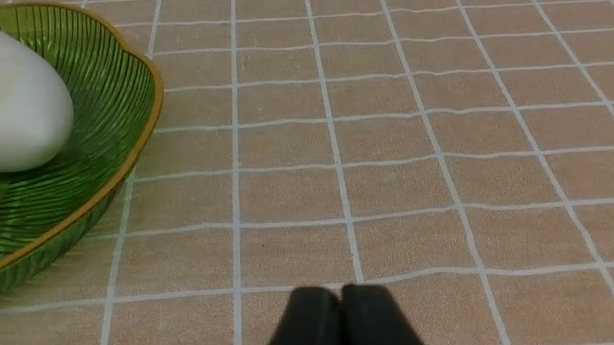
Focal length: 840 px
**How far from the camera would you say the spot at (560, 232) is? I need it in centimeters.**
35.3cm.

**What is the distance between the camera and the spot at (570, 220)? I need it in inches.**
Close to 14.1in.

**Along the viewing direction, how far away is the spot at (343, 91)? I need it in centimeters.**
That's 44.8cm.

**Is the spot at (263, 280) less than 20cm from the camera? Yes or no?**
no

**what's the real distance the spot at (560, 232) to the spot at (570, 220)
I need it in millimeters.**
Best guess: 9mm.

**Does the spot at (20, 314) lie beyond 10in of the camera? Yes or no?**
yes

